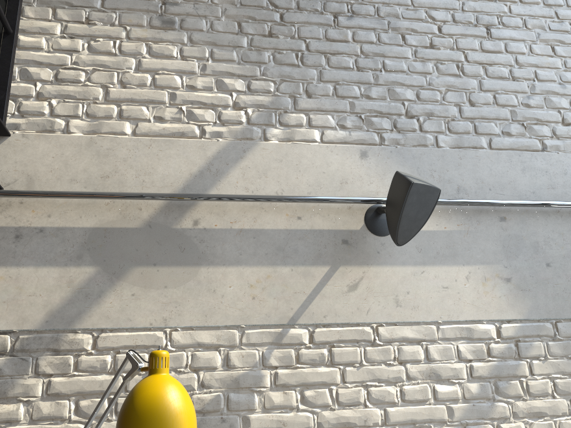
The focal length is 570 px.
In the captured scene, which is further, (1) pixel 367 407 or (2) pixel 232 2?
(2) pixel 232 2

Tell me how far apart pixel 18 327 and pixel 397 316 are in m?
1.45

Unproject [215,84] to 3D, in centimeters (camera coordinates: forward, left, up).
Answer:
(253, 31, 58)

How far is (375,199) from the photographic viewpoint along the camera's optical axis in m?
2.45

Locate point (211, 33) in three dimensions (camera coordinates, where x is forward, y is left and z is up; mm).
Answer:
(2600, 340, 828)

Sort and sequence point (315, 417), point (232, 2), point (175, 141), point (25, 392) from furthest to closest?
point (232, 2)
point (175, 141)
point (315, 417)
point (25, 392)

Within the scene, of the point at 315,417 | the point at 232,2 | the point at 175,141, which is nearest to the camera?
the point at 315,417

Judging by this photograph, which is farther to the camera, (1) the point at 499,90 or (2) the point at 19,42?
(1) the point at 499,90

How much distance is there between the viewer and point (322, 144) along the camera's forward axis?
254 centimetres

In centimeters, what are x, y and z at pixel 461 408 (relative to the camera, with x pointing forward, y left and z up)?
(232, -70, -77)

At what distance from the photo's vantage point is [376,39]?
9.02 feet

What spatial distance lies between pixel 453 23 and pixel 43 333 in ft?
7.68

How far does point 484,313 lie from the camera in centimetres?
244

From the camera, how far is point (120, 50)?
2493 mm

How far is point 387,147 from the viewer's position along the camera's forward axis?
2.59m

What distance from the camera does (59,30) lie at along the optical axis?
247 cm

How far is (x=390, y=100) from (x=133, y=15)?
1238 mm

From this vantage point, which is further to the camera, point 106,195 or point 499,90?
point 499,90

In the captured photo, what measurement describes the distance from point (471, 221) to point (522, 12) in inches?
48.3

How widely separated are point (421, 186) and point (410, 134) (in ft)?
1.67

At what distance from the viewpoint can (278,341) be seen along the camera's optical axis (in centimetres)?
226

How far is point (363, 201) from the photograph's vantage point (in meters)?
2.43

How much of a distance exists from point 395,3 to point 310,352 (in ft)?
5.74
